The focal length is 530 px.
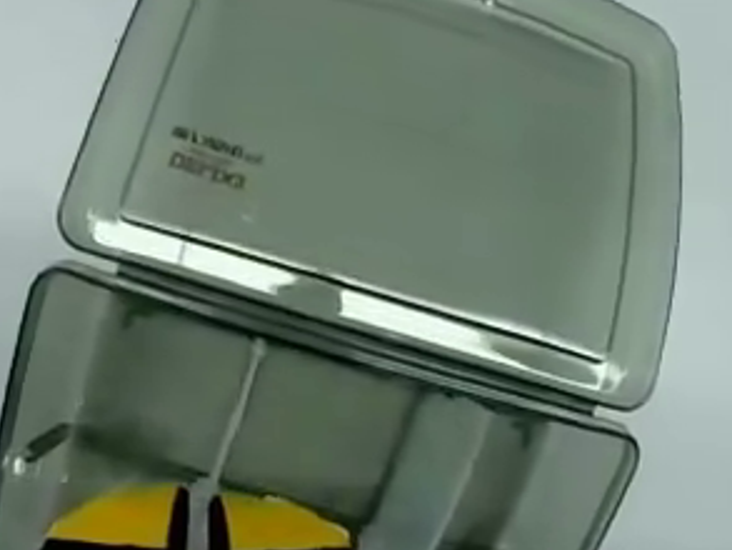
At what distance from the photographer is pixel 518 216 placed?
139mm

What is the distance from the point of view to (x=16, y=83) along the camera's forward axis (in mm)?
144

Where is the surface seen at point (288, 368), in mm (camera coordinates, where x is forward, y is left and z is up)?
(154, 22, -28)

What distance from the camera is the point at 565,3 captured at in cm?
13.9

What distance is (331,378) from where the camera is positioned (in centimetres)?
15.6

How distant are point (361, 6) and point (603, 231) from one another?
92 millimetres

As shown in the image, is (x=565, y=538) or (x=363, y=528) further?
(x=363, y=528)

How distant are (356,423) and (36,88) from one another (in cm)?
15.3

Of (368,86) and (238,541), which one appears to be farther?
(368,86)

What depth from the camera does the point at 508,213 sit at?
138 millimetres

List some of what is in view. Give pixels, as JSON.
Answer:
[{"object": "thin clear divider", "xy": [236, 406]}]

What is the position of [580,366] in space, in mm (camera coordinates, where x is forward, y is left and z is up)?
(133, -59, -24)

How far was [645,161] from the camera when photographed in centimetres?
14.3

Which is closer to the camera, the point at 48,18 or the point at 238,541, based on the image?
the point at 238,541

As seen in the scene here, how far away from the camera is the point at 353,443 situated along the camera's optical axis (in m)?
0.157

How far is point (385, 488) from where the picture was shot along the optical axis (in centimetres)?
15.8

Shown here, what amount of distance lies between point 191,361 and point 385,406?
6.1 centimetres

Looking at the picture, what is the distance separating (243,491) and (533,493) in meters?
0.095
